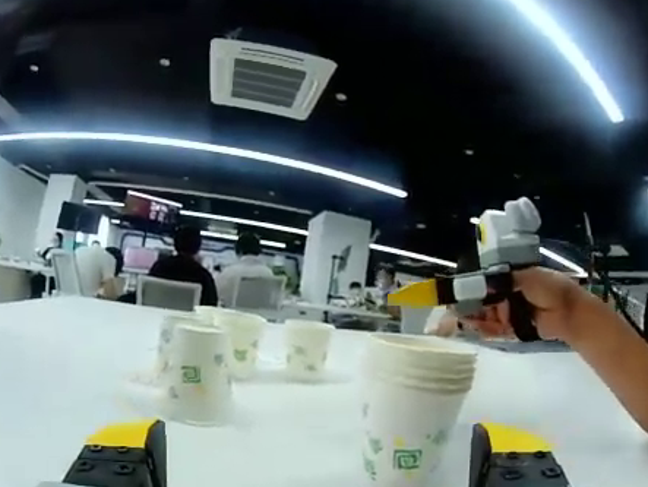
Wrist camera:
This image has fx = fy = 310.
Tell which is farther away: the surface at (521,271) or the surface at (367,152). Answer in a sentence. -> The surface at (367,152) is more distant.
Tell which is farther away: the surface at (483,477) or the surface at (508,242). Answer in a sentence. -> The surface at (508,242) is more distant.
Tell which is farther away: the surface at (266,133) or the surface at (155,337). Answer in a sentence. -> The surface at (266,133) is more distant.
If I'm looking through this camera, how far away is the surface at (496,81)? A rough figure will do. Tell me briefly. -> Somewhere near 1.95 m.
Next, the distance between the surface at (483,477) and the surface at (266,133). A rough figure will do. Answer in a sentence. -> My estimate is 3.77 m.
From the surface at (508,242), how far is the surface at (521,271)? A rough figure will do. Tell me briefly. -> roughly 0.03 m
